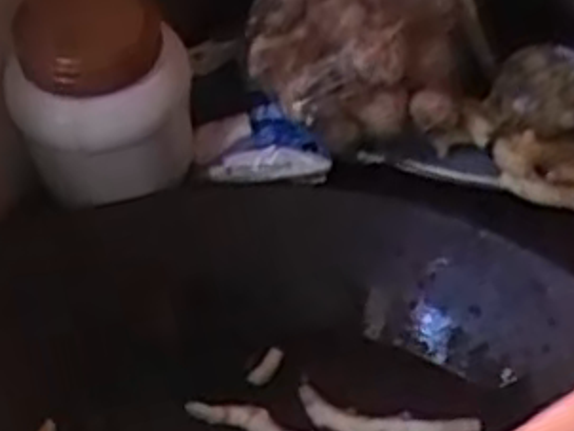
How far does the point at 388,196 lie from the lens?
0.831 m

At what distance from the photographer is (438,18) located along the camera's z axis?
82.2cm

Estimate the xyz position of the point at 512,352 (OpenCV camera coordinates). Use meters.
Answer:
(0.161, 0.098, 0.757)

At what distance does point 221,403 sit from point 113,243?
0.146 m

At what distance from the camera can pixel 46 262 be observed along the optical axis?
30.85 inches

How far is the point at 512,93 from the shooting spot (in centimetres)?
81.4

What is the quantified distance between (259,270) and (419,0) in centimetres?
23.8

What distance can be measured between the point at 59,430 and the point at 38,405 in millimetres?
24

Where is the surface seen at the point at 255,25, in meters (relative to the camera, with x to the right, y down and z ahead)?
(-0.025, -0.150, 0.849)

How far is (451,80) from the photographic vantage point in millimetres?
838

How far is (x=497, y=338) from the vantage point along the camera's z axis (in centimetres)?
76.3

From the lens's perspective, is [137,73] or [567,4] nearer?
[137,73]

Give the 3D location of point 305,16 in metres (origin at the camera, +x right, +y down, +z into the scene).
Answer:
(0.014, -0.157, 0.851)

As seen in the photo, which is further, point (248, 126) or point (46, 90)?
point (248, 126)

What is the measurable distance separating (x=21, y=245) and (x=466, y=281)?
0.327 m

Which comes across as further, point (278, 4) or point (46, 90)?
point (278, 4)

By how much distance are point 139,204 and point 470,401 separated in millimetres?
290

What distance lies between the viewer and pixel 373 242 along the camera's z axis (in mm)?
822

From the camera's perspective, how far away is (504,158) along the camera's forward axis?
0.807 m

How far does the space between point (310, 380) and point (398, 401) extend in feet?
0.220

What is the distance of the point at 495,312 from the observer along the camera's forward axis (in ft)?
2.513
